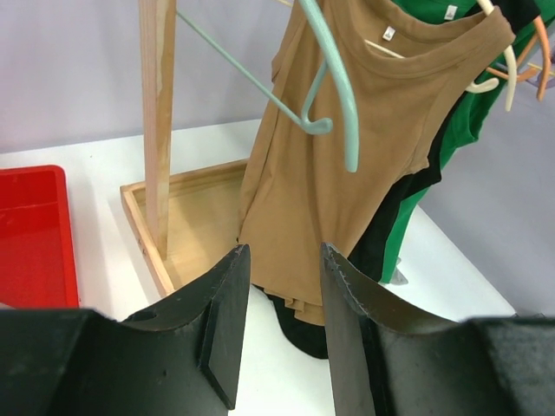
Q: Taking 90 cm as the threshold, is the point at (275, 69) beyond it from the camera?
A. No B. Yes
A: A. No
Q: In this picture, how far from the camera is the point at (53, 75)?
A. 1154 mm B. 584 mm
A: B. 584 mm
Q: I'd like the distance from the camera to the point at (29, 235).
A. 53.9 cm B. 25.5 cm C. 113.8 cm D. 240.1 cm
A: A. 53.9 cm
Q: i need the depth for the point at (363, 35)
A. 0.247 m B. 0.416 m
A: B. 0.416 m
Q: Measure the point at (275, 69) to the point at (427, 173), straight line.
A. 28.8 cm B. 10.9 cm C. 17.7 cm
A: A. 28.8 cm
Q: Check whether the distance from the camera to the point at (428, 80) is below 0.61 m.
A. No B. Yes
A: B. Yes
